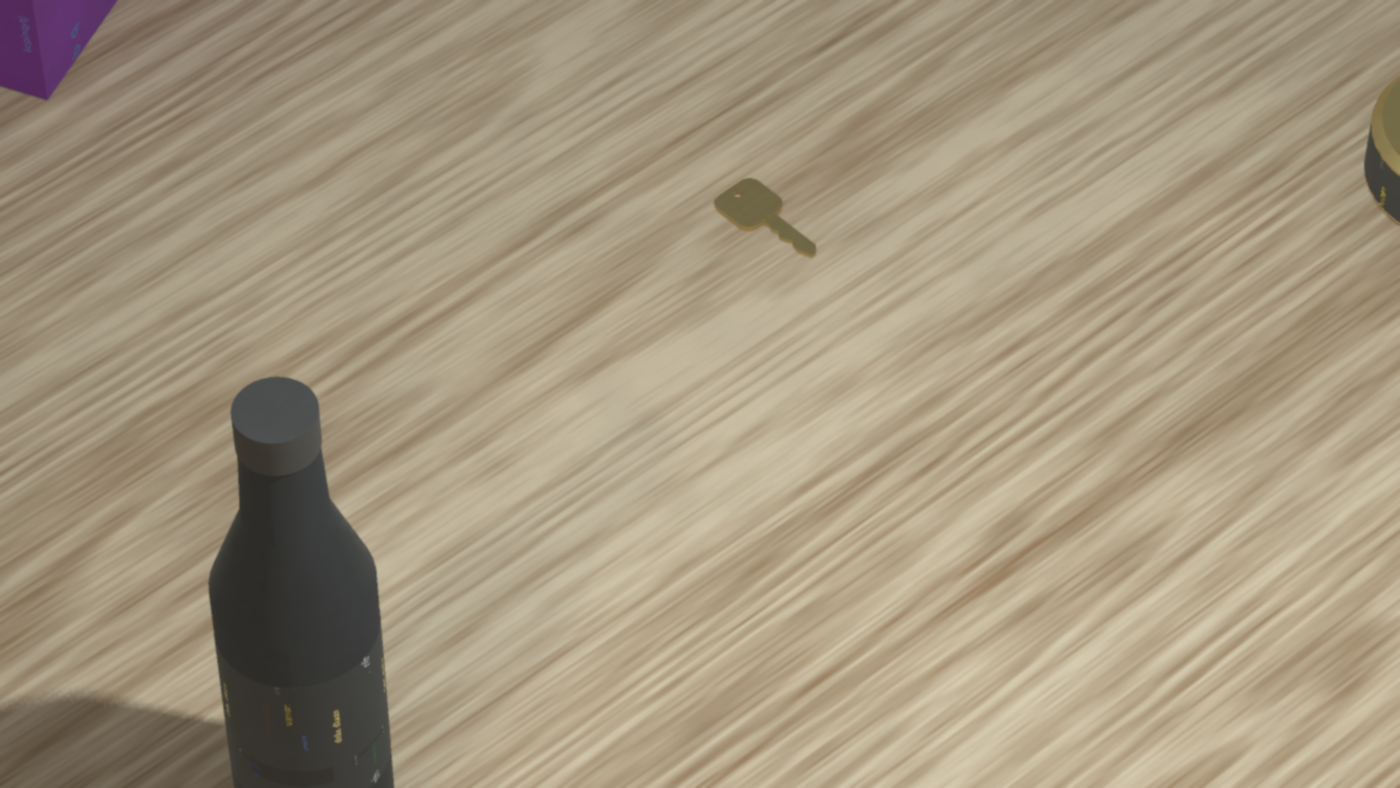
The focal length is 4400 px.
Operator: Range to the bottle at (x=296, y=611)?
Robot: 1.53 m
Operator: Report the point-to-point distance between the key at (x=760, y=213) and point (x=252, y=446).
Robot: 0.43 m
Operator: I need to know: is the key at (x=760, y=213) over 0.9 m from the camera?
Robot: yes
